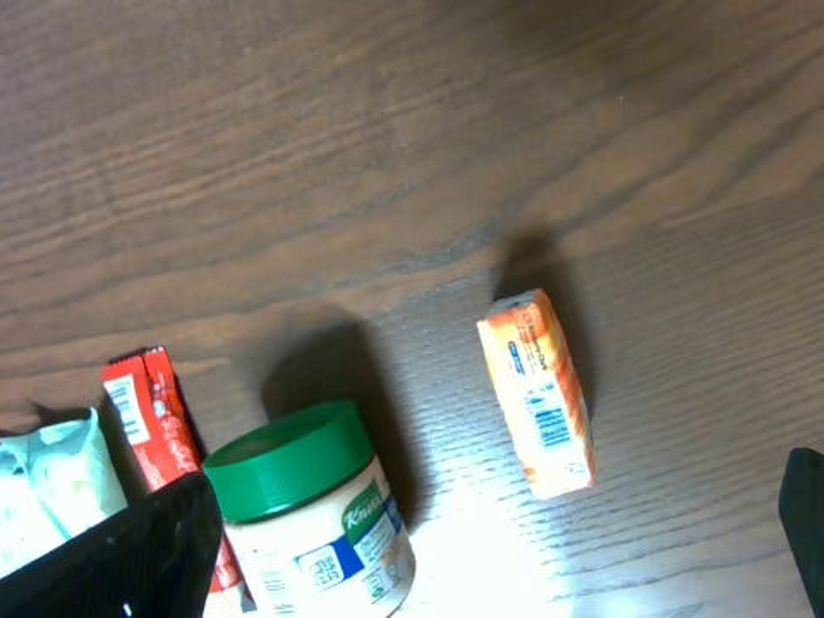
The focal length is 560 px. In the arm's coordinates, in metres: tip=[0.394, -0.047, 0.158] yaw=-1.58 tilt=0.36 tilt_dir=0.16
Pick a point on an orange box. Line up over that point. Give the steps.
Orange box: at (527, 354)
Where the gripper would land: (506, 377)
Error right in the image ≈ 0.008 m
Error up in the image ≈ 0.009 m
Image right, in the arm's axes = (cos(yaw), sin(yaw)) = (cos(-1.58), sin(-1.58)) = (-0.009, -1.000)
Image up, in the arm's axes = (-sin(yaw), cos(yaw)) = (1.000, -0.009)
Move = error right × image right + error up × image up = 0.008 × (-0.009, -1.000) + 0.009 × (1.000, -0.009) = (0.009, -0.008) m
Target = tip + move = (0.394, -0.047) + (0.009, -0.008) = (0.403, -0.055) m
Length of the move = √(0.009² + (-0.008)²) = 0.012 m
Lined up before moving (within 0.02 m)? 0.012 < 0.02, so yes
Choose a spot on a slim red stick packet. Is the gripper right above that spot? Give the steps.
Slim red stick packet: at (138, 376)
Where the gripper would land: (506, 377)
Error right in the image ≈ -0.180 m
Error up in the image ≈ -0.014 m
Image right, in the arm's axes = (cos(yaw), sin(yaw)) = (cos(-1.58), sin(-1.58)) = (-0.009, -1.000)
Image up, in the arm's axes = (-sin(yaw), cos(yaw)) = (1.000, -0.009)
Move = error right × image right + error up × image up = -0.180 × (-0.009, -1.000) + (-0.014) × (1.000, -0.009) = (-0.012, 0.180) m
Target = tip + move = (0.394, -0.047) + (-0.012, 0.180) = (0.382, 0.133) m
Length of the move = √((-0.012)² + 0.180²) = 0.180 m
Lined up (within 0.02 m)? 0.180 ≥ 0.02, so no
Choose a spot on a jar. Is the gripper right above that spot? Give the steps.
Jar: at (313, 522)
Where the gripper would land: (506, 377)
Error right in the image ≈ -0.071 m
Error up in the image ≈ -0.055 m
Image right, in the arm's axes = (cos(yaw), sin(yaw)) = (cos(-1.58), sin(-1.58)) = (-0.009, -1.000)
Image up, in the arm's axes = (-sin(yaw), cos(yaw)) = (1.000, -0.009)
Move = error right × image right + error up × image up = -0.071 × (-0.009, -1.000) + (-0.055) × (1.000, -0.009) = (-0.054, 0.071) m
Target = tip + move = (0.394, -0.047) + (-0.054, 0.071) = (0.340, 0.024) m
Length of the move = √((-0.054)² + 0.071²) = 0.089 m
Lined up (within 0.02 m)? 0.089 ≥ 0.02, so no
